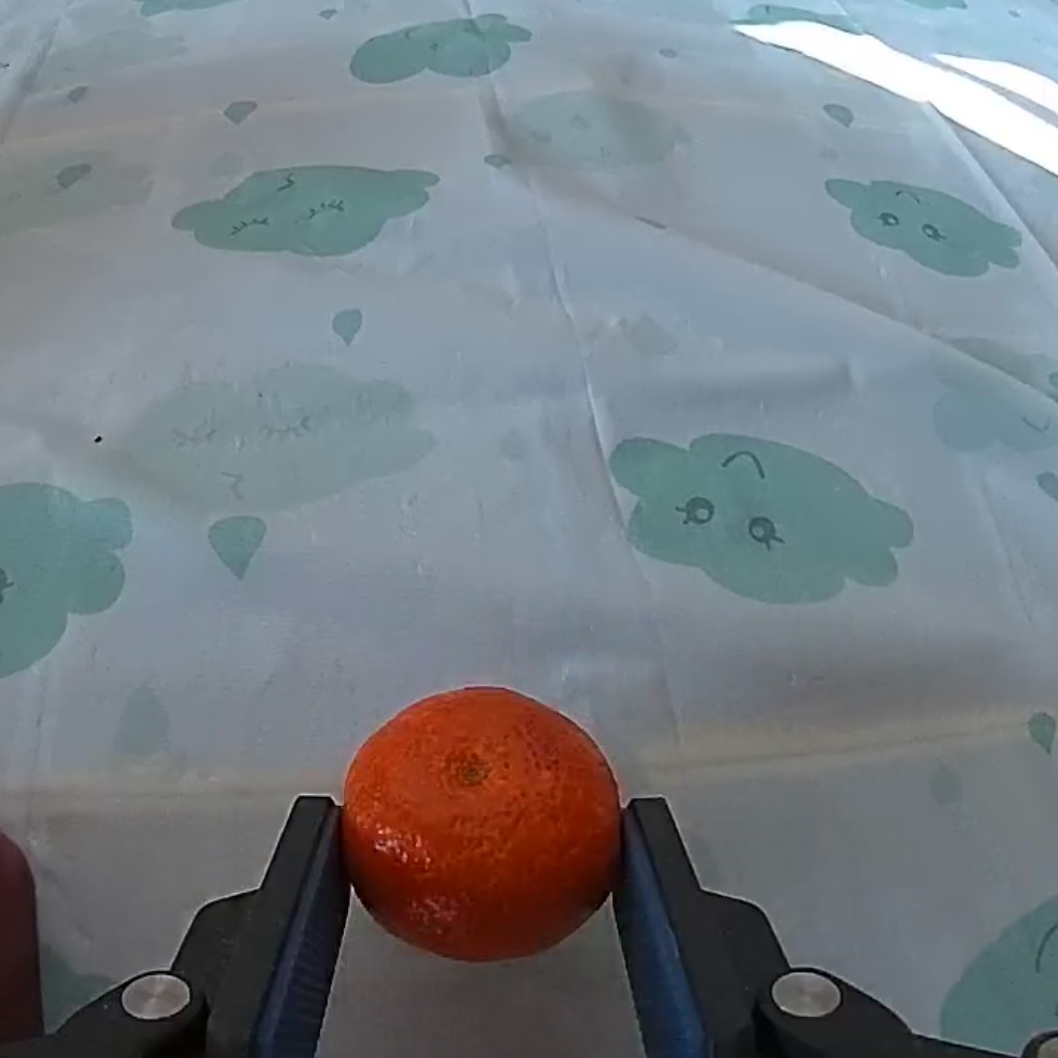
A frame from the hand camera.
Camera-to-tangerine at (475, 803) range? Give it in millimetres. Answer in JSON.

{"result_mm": 107}

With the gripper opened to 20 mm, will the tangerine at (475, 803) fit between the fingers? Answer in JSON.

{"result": false}

